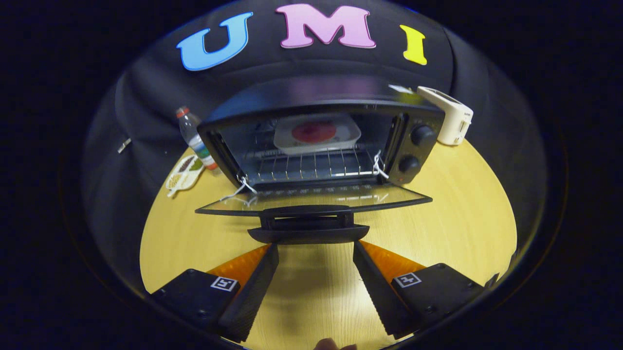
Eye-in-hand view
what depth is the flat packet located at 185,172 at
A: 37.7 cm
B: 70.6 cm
A
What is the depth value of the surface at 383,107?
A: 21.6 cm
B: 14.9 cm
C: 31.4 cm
B
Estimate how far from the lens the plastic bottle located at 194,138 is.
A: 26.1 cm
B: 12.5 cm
A
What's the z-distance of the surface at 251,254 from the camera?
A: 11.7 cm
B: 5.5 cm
A
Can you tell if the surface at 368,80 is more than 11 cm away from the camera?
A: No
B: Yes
B
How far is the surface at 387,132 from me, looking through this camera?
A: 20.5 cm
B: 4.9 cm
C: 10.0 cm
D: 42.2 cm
A
